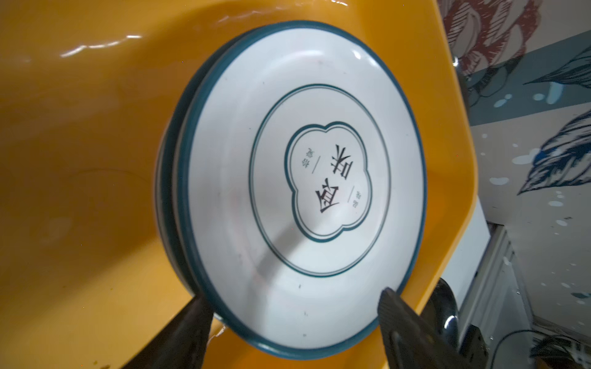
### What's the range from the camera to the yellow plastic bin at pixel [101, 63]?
From where the picture was taken, the yellow plastic bin at pixel [101, 63] is about 11.3 cm away.

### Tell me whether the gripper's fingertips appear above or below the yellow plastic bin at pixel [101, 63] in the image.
The gripper's fingertips appear below the yellow plastic bin at pixel [101, 63] in the image.

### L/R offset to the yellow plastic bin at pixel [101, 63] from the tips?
The lateral shift required before the jaws line up with the yellow plastic bin at pixel [101, 63] is 10.5 cm left.

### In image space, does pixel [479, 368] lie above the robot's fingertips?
No.

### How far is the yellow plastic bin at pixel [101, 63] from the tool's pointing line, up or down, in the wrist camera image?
From the hand camera's perspective, the yellow plastic bin at pixel [101, 63] is offset from the gripper centerline by 9.0 cm up.

